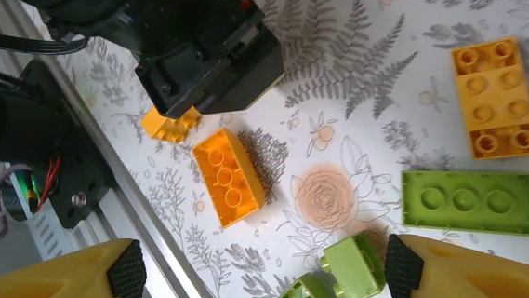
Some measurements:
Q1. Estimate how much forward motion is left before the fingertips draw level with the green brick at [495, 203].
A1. 82 mm forward.

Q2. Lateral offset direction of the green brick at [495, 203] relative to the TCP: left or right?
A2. Right for the green brick at [495, 203].

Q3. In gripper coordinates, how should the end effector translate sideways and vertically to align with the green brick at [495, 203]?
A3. It's 124 mm right and 51 mm down.

